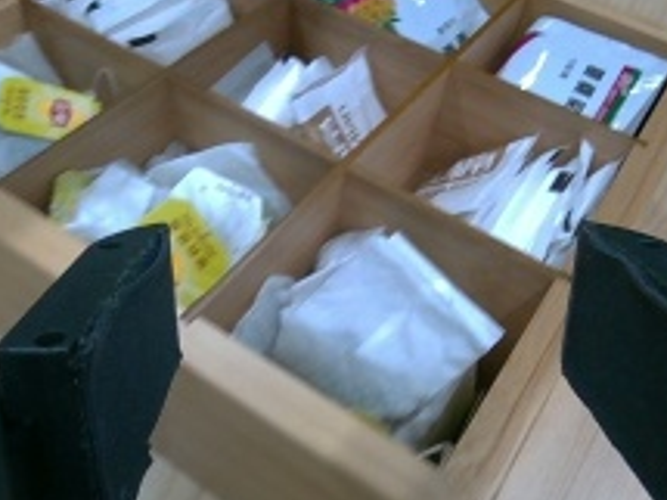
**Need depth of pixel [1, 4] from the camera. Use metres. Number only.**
0.238

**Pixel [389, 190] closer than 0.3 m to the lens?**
Yes

